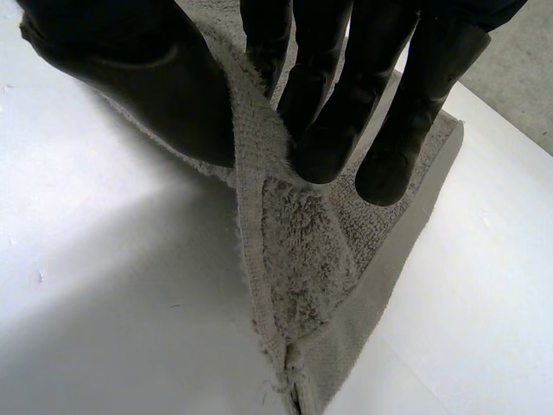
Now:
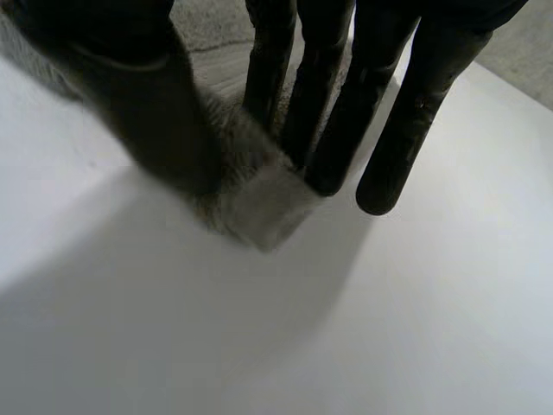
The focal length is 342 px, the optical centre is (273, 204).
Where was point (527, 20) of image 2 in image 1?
out of view
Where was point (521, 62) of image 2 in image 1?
out of view
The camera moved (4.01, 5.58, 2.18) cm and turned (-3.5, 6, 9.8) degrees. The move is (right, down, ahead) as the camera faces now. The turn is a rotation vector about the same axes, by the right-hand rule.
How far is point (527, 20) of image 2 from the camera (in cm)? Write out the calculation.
In image 1: out of view, so can't triangulate
Depth by eye ≈ 49.1 cm
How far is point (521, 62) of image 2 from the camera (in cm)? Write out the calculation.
In image 1: out of view, so can't triangulate
Depth by eye ≈ 51.8 cm
